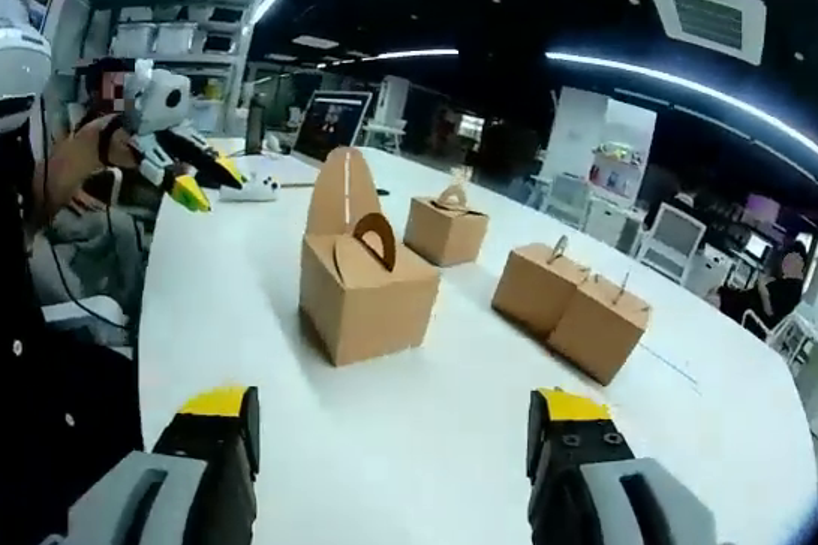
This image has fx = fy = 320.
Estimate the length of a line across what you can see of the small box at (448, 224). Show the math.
Real size ≈ 12.7 cm
Endpoints: (409, 217), (484, 232)
Size in the image = √((484 − 409)² + (232 − 217)²) = 76 px
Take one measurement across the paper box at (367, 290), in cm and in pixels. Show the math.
Real size ≈ 16.3 cm
Endpoints: (311, 203), (404, 347)
Size in the image = √((404 − 311)² + (347 − 203)²) = 171 px
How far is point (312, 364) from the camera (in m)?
0.253
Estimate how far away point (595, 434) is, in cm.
6.7
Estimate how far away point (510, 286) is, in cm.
37.9
